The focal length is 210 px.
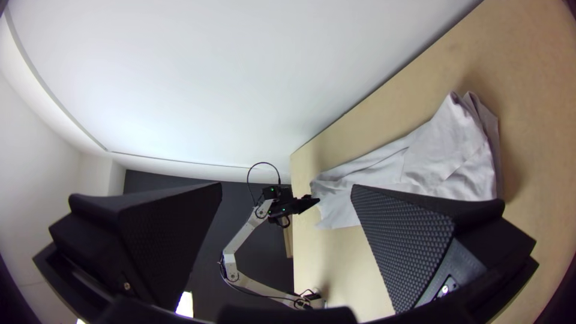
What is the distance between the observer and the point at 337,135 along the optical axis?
0.687 metres

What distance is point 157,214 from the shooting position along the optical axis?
5.5 cm

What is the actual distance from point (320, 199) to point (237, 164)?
723 mm

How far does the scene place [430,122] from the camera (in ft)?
1.083

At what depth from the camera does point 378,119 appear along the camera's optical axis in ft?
1.660

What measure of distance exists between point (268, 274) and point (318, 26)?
6.332ft

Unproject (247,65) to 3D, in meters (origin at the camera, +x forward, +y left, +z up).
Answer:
(0.467, 0.094, 0.172)

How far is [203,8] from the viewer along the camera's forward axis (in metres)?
0.302

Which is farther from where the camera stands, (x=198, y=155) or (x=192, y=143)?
(x=198, y=155)

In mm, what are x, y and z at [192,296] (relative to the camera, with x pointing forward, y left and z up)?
(1193, 787, -1326)

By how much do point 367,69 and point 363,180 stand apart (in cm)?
29.8

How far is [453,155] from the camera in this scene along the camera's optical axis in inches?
10.66

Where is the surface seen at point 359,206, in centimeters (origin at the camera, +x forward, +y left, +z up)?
(9.9, -3.8, -3.7)

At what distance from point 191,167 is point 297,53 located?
4.045 ft

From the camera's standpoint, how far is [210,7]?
1.001 ft

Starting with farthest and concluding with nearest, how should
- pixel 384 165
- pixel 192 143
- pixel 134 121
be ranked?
pixel 192 143, pixel 134 121, pixel 384 165

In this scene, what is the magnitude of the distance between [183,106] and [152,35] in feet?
1.020

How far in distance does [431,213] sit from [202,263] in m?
1.841

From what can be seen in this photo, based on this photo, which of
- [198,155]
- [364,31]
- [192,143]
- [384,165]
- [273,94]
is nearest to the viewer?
[364,31]

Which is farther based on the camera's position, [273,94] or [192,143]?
[192,143]

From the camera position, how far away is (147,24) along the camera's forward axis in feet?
0.988

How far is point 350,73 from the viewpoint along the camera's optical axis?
507 millimetres

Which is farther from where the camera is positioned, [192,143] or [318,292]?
[192,143]
